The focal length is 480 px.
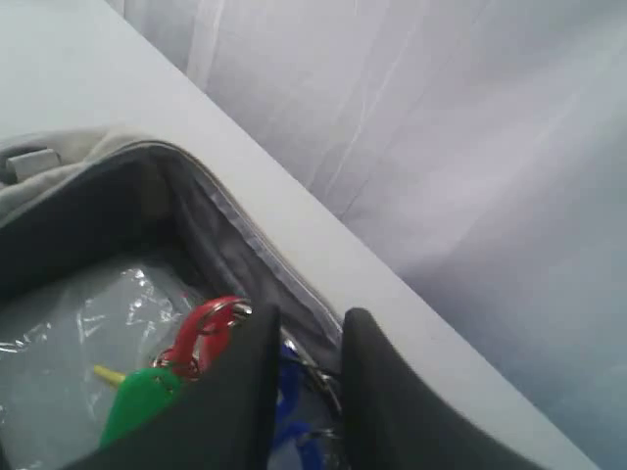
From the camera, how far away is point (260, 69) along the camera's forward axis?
2.578 ft

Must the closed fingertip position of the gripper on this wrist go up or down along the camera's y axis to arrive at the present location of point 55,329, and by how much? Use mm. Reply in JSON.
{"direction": "down", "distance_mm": 61}

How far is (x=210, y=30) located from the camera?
2.780 ft

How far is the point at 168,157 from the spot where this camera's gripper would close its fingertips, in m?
0.307

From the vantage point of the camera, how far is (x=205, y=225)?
1.321 feet

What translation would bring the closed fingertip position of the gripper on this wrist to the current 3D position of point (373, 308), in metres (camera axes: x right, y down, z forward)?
(0.078, 0.090, 0.492)

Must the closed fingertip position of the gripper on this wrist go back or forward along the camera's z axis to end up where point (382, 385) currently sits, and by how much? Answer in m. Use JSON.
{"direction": "back", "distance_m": 0.041}

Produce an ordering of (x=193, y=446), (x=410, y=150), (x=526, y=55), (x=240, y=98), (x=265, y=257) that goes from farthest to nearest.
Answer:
(x=240, y=98) → (x=410, y=150) → (x=526, y=55) → (x=265, y=257) → (x=193, y=446)

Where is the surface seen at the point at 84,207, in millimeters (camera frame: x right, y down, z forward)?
(-177, -4, 378)

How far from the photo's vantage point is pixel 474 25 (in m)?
0.532

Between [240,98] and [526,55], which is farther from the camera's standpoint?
[240,98]

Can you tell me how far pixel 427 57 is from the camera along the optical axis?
1.909 feet

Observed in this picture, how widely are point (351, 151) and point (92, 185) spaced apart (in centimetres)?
42.3

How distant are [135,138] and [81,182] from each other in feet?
0.170

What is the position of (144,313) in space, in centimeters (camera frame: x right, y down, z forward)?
(-15.0, 9.1, 43.5)

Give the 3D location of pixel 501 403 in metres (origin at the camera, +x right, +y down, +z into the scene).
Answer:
(0.224, 0.228, 0.579)

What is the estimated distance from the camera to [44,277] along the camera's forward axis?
15.73 inches

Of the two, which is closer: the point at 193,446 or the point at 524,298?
the point at 193,446

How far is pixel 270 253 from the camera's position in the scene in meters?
0.351

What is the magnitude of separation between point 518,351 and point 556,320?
7.9 cm

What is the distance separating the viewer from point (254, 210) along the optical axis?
66.6 centimetres

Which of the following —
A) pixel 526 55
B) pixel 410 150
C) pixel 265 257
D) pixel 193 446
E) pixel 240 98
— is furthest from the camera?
pixel 240 98

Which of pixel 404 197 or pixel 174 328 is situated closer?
pixel 174 328

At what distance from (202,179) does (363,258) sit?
339mm

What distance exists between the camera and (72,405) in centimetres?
35.2

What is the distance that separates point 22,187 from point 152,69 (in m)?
0.546

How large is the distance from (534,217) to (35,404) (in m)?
0.527
